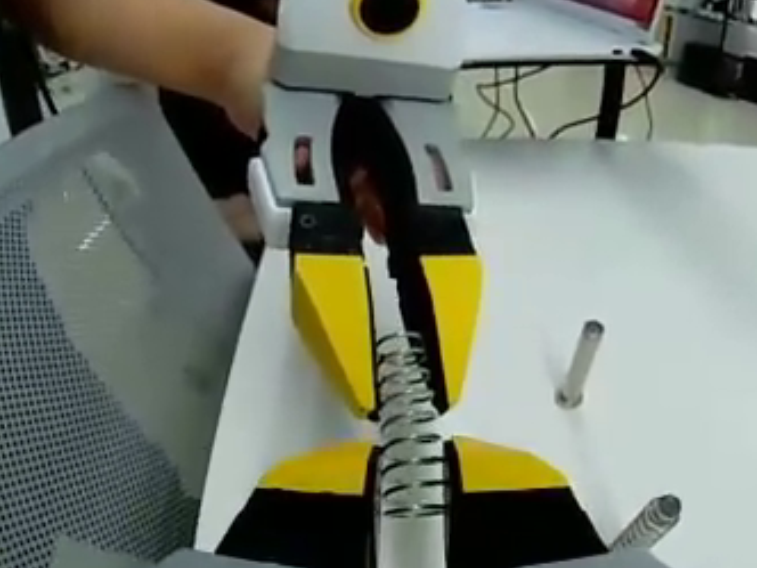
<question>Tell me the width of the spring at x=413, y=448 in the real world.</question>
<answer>Roughly 1.4 cm</answer>
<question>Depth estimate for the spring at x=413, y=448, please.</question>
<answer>Roughly 11.6 cm</answer>
